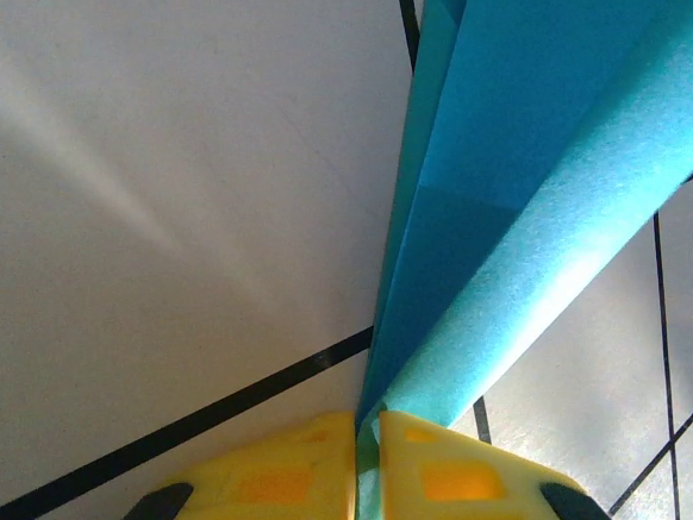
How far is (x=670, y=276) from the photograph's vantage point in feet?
0.560

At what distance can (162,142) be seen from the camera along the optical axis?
7.1 centimetres

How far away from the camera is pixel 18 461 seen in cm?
6.4

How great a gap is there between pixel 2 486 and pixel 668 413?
20.9 cm

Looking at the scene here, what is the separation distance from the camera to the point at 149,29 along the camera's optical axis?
6.9 cm

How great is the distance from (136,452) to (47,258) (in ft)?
0.104

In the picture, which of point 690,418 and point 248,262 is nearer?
point 248,262

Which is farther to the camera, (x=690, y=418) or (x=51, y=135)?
(x=690, y=418)

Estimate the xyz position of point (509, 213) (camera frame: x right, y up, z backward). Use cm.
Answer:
(2.8, 0.8, -8.1)

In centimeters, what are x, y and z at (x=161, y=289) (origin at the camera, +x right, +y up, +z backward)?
(-2.8, -0.5, -7.2)

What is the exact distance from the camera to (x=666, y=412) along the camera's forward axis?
0.177 m

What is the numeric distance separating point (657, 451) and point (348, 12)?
190 millimetres

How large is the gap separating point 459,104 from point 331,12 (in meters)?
0.029

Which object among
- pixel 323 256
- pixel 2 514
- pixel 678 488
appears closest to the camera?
pixel 2 514

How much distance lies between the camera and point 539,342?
5.02 inches

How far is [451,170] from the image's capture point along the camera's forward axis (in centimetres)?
8.8

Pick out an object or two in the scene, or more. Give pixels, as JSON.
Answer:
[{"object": "paper", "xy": [537, 187]}]

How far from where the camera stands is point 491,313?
0.295 ft
